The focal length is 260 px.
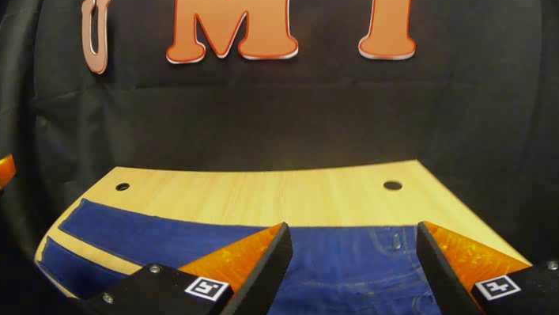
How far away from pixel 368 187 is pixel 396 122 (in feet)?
0.745

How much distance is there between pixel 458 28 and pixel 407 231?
61.1 cm

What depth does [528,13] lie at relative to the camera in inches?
14.89

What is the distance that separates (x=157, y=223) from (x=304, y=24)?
0.623 meters

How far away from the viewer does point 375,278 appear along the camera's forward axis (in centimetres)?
34.4

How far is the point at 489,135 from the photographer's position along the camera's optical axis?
0.600 meters

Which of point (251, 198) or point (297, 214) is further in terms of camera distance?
point (251, 198)

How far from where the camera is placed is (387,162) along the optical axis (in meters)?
0.737

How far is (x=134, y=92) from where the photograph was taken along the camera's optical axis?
2.044 ft

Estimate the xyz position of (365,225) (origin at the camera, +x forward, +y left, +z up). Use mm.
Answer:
(495, -169, -166)

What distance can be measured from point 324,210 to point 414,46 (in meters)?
0.517

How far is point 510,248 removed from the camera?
1.031 ft

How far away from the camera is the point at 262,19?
508mm

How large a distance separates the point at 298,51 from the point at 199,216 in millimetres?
494

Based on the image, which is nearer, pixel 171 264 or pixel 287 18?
pixel 171 264

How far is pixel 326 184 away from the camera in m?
0.675

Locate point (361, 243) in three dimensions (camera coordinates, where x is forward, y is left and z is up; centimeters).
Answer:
(43.5, -14.1, -18.7)

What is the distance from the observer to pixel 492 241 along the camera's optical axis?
0.352m

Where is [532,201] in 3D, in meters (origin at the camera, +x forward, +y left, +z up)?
(0.509, -0.784, -0.222)

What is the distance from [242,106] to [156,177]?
39.7 centimetres

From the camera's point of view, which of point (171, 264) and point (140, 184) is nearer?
point (171, 264)
